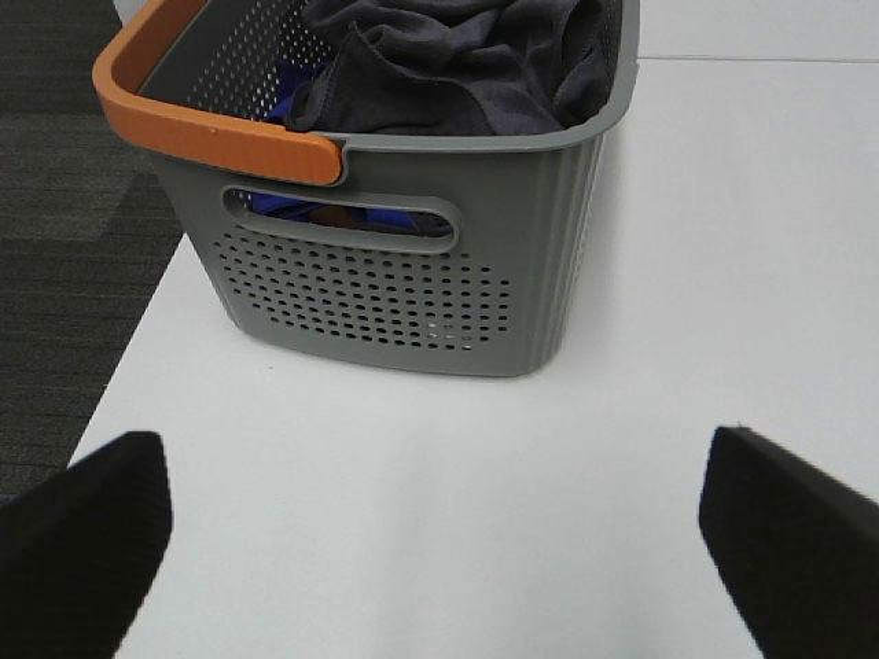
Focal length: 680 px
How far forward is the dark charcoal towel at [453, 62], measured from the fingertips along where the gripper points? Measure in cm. Still 43.8 centimetres.
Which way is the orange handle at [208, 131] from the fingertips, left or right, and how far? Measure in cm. Maybe 9.8 centimetres to the left.
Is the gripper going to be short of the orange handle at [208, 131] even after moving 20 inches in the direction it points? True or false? False.
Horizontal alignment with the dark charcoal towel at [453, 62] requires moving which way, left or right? That's right.
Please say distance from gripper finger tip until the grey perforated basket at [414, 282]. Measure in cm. Roughly 24.7 centimetres.
